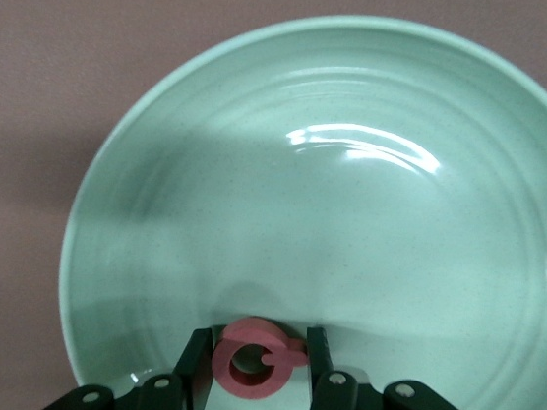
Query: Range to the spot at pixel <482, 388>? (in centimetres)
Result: About 15.1 cm from the camera.
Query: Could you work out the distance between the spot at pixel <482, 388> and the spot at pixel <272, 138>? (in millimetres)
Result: Roughly 132 mm.
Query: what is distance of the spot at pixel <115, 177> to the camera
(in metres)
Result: 0.134 m from the camera.
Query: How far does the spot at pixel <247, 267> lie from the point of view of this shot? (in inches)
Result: About 6.0 in.
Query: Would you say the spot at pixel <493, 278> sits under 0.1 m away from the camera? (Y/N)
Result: N
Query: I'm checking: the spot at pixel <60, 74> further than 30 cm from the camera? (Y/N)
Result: N
